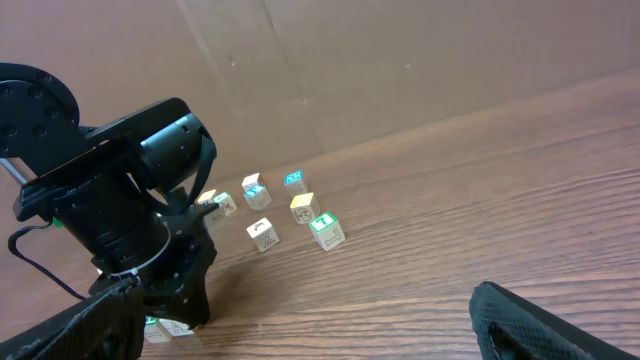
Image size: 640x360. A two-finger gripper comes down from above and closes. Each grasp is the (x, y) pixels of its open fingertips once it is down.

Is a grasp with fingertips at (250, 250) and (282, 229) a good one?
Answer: Yes

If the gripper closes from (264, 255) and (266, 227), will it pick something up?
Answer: Yes

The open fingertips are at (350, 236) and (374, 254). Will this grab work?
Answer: No

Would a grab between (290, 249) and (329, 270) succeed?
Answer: No

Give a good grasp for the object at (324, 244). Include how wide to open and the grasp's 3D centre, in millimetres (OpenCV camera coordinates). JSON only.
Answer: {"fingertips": [[306, 234], [348, 249]], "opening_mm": 74, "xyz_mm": [11, 76, 397]}

